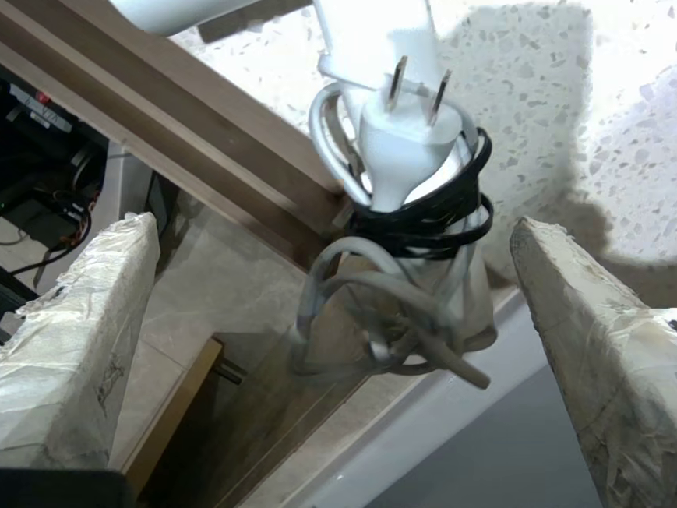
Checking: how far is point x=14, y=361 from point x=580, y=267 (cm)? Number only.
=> 10.6
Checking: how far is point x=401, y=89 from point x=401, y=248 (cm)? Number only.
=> 5.7
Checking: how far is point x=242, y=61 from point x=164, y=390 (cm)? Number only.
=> 146.3
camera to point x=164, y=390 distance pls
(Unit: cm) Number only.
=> 149.3
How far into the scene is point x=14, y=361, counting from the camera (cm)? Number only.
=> 7.4
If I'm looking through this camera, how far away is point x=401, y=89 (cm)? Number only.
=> 15.5
